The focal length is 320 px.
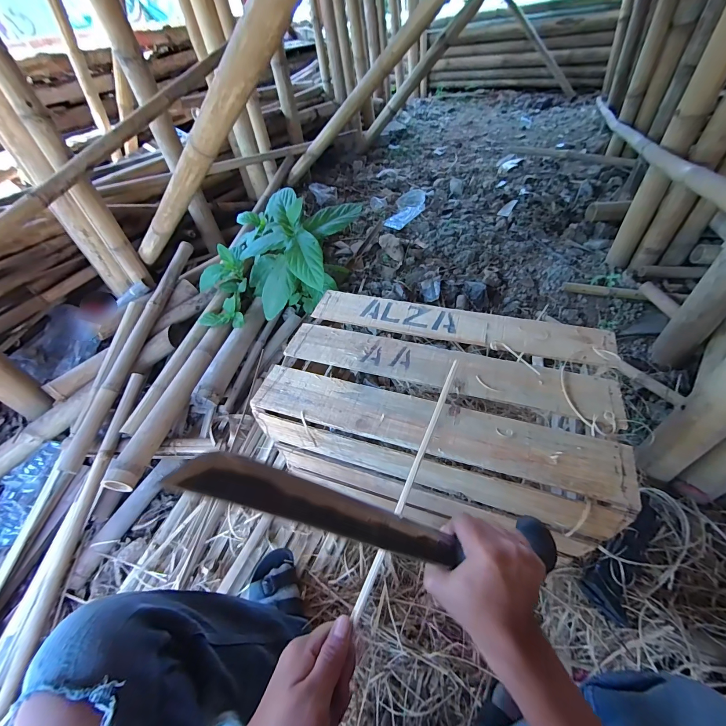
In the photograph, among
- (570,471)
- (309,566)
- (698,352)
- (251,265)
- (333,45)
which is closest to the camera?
(570,471)

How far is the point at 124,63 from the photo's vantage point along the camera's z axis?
3.590ft

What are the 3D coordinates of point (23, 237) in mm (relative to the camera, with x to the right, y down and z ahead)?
(-1131, -418, 1078)

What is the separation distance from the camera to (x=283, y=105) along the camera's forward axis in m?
1.790

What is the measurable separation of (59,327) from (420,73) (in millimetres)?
2280

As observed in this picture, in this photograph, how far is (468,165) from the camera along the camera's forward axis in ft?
6.861

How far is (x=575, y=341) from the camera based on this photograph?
0.591 metres

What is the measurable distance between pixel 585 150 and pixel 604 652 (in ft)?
8.033

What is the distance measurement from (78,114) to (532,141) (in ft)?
9.364

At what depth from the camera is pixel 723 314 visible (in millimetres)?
873

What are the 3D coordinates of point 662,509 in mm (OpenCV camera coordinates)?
(634, 310, 686)

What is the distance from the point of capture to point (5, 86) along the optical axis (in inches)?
31.21

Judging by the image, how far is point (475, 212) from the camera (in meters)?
1.696

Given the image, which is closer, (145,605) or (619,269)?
(145,605)

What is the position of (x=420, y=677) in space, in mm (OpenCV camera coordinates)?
(101, 551, 566)

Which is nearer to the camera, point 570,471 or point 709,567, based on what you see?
point 570,471

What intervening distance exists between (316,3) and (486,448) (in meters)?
2.653

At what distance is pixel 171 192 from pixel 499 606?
1.083 meters

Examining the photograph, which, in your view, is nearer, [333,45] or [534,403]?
[534,403]

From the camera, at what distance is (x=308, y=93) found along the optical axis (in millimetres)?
2138

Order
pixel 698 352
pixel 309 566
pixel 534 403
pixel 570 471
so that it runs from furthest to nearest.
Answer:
pixel 698 352
pixel 309 566
pixel 534 403
pixel 570 471

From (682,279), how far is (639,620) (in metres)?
1.228

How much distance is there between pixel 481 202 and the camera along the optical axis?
1.762m
